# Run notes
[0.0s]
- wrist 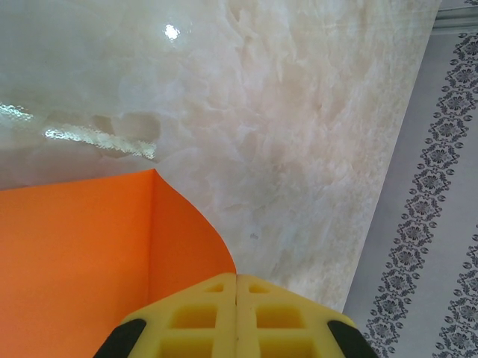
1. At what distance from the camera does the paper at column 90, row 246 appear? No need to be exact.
0.16 m
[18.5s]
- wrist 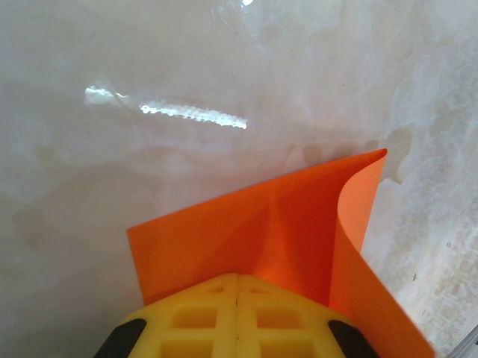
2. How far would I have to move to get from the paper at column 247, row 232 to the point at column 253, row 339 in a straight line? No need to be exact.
0.04 m
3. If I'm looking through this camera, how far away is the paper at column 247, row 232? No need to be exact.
0.09 m
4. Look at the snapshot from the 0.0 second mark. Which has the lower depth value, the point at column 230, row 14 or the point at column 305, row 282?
The point at column 230, row 14
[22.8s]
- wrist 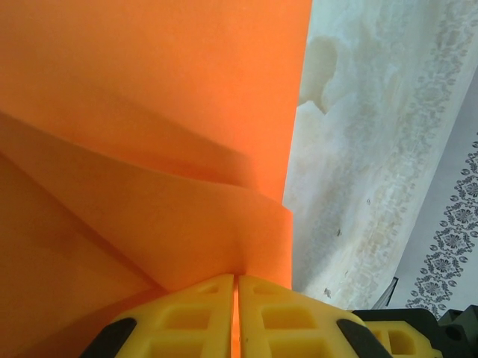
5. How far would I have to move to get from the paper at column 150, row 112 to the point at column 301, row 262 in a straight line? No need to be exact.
0.13 m
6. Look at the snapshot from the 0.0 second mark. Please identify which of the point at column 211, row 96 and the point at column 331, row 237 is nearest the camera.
The point at column 211, row 96
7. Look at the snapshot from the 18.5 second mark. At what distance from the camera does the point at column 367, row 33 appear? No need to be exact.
0.09 m
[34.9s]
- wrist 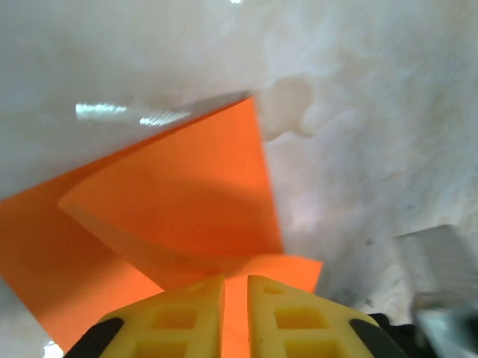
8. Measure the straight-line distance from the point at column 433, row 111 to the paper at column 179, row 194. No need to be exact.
0.20 m
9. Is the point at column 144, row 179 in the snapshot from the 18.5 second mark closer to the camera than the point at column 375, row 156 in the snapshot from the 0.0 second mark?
Yes
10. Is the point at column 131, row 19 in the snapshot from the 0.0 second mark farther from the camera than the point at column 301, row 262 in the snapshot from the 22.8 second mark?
No
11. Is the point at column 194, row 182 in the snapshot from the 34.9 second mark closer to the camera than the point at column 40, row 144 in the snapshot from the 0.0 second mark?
Yes
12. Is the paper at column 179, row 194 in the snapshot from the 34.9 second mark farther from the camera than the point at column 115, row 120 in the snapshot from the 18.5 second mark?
Yes
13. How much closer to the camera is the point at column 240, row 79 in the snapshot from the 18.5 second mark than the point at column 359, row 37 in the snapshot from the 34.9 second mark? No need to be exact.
0.07 m
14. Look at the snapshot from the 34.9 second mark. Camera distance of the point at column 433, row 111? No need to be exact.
0.21 m
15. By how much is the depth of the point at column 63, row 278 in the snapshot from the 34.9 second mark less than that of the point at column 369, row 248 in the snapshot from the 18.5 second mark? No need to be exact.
0.06 m
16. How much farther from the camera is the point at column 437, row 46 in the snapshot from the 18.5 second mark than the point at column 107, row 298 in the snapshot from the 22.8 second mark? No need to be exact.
0.05 m
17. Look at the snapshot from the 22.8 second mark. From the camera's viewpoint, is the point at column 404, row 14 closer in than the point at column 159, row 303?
No
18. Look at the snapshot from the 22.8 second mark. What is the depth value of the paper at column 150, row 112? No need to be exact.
0.07 m
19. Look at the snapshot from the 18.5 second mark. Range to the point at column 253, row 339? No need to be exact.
0.06 m
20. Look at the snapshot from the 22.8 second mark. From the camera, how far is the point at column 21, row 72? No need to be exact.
0.05 m
